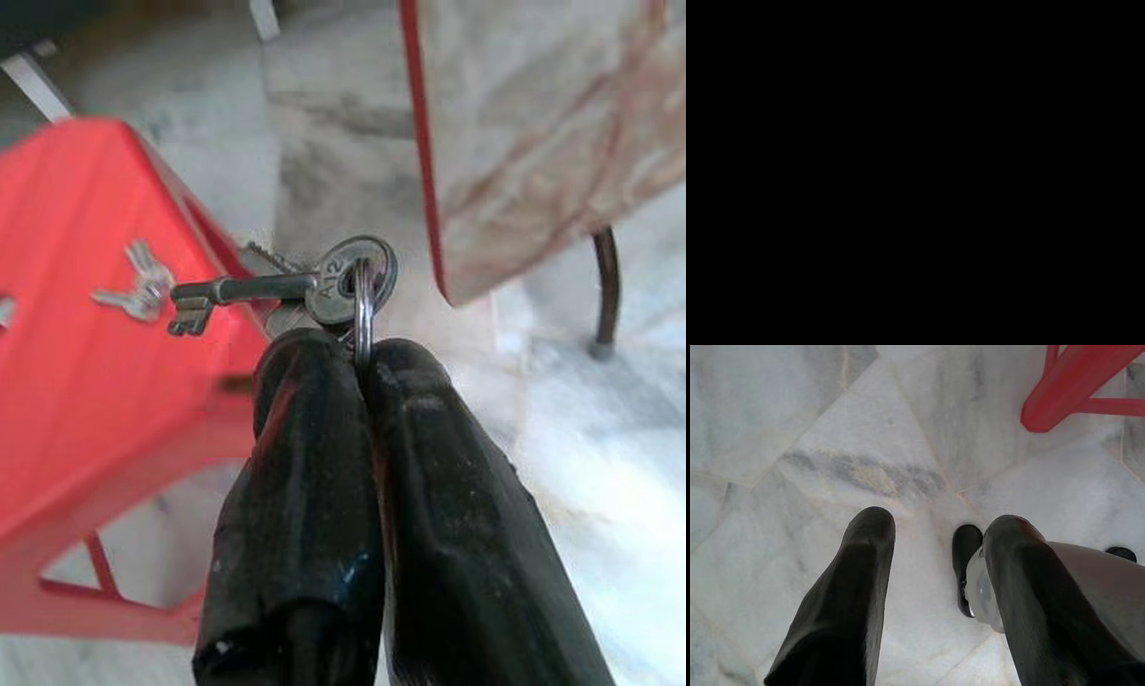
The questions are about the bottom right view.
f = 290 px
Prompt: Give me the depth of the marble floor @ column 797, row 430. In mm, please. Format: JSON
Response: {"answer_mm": 695}

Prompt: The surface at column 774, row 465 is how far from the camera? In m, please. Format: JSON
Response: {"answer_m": 0.702}

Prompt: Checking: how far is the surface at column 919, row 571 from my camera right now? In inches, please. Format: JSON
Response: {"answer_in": 25.9}

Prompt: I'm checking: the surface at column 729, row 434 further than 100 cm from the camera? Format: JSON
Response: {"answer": false}

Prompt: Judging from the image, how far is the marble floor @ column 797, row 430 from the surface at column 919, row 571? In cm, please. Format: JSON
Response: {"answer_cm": 44.8}

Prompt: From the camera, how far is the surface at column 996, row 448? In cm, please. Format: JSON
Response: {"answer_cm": 64.3}

